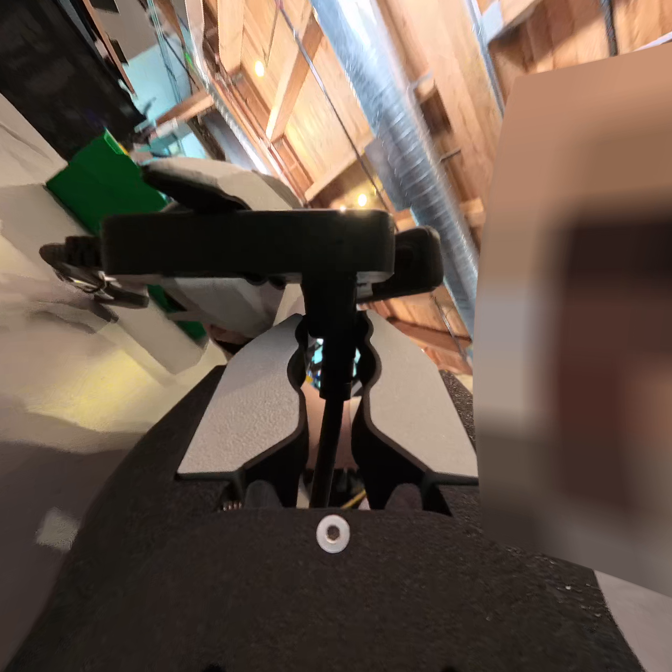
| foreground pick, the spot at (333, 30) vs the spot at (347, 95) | The spot at (333, 30) |
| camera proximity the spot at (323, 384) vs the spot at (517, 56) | The spot at (323, 384) |
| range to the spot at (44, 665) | 4 cm |
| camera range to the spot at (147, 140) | 445 cm |
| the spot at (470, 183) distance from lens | 305 cm |
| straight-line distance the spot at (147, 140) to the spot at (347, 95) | 328 cm |
